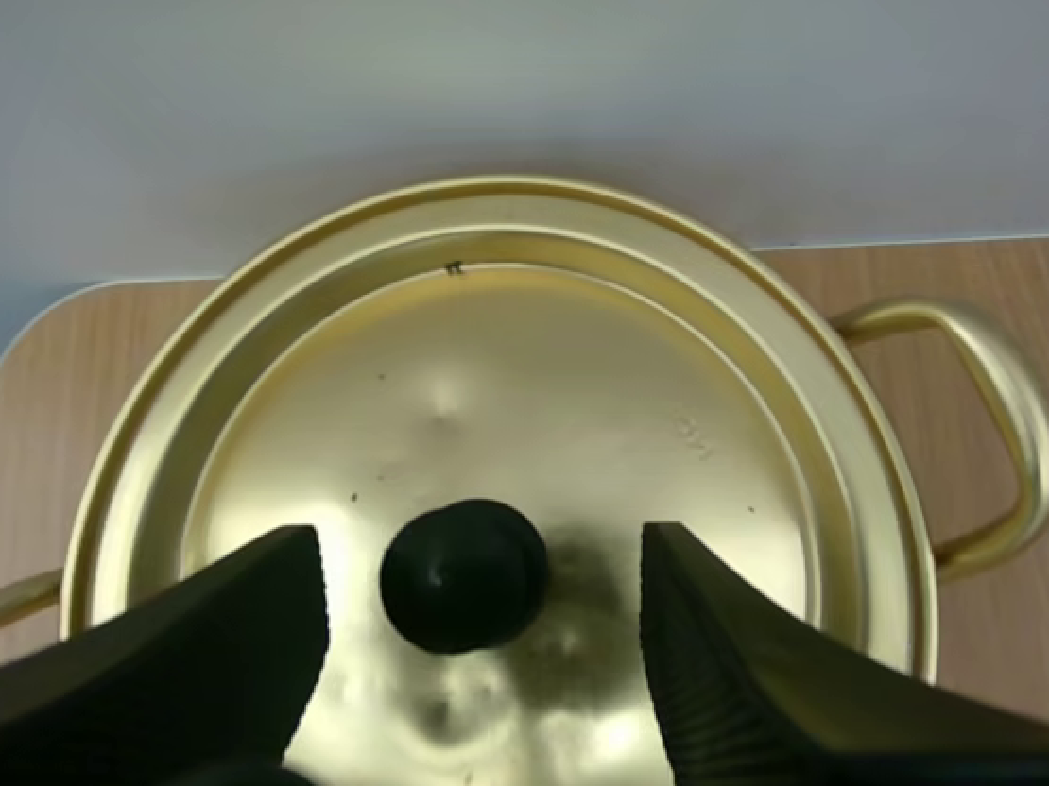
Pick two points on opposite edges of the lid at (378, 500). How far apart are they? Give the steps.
Physical size ≈ 17.2 cm
Edges: (85, 500), (911, 500)
Size in the image = 911 - 85 = 826 px
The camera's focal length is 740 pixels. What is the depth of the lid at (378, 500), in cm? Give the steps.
Depth = focal length * physical size / size in the image = 740 * 17.2 / 826 = 15.4 cm
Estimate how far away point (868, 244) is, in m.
0.233
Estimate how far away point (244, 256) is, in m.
0.237
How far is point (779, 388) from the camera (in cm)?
15.5
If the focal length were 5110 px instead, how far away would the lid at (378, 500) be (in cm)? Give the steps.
Depth = focal length * physical size / size in the image = 5110 * 17.2 / 826 = 106.4 cm
